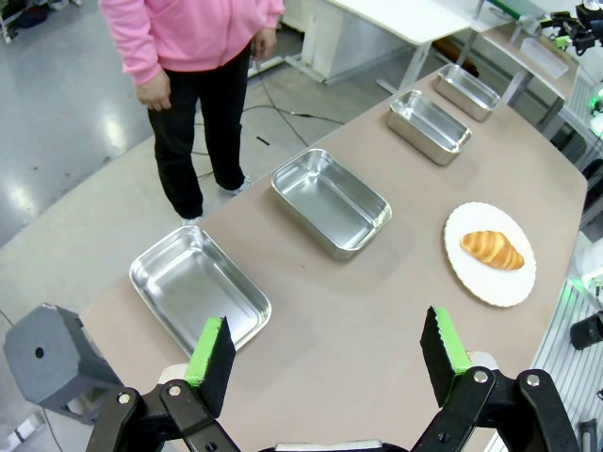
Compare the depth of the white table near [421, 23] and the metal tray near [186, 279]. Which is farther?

white table

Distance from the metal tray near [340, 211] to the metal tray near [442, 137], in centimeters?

35.7

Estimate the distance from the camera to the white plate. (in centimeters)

55.0

